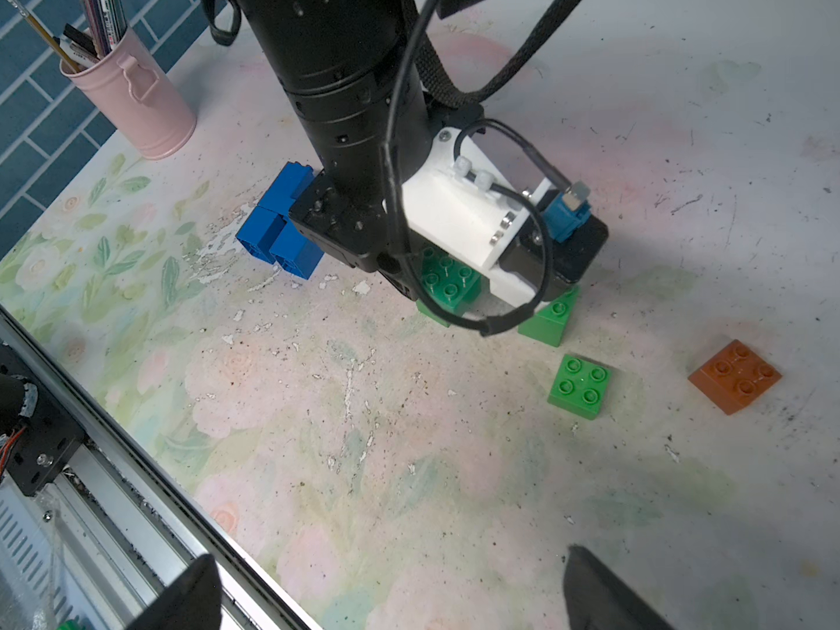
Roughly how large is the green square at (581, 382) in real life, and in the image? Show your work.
Physical size ≈ 3.5 cm
Endpoints: (570, 411), (590, 361)
Size in the image = √((590 − 570)² + (411 − 361)²) = 54 px
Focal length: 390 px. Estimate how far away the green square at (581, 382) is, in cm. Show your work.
Depth = focal length × physical size / size in the image = 390 × 3.5 / 54 = 25.3 cm
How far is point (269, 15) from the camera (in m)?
0.138
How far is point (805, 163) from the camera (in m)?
0.299
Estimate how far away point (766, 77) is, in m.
0.333
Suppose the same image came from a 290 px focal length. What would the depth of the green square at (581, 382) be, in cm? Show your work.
Depth = focal length × physical size / size in the image = 290 × 3.5 / 54 = 18.8 cm
